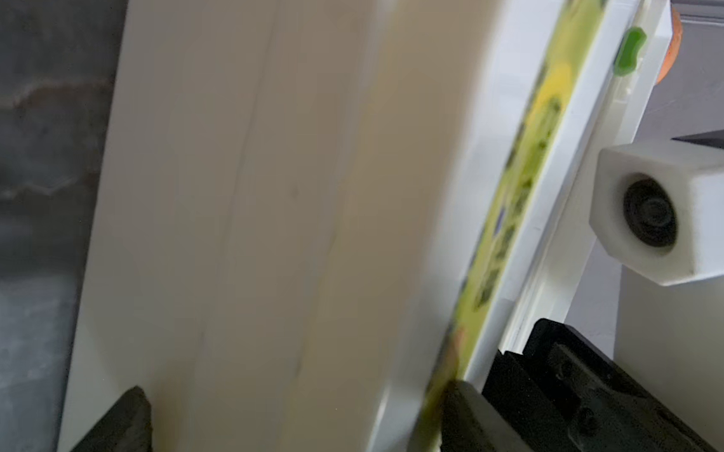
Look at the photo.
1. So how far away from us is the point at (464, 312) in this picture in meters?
approx. 0.090m
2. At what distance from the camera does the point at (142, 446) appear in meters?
approx. 0.088m
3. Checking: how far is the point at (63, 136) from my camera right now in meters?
approx. 0.088m
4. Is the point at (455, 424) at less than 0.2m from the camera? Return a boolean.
true
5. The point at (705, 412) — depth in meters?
approx. 0.143m
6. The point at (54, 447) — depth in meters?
approx. 0.118m
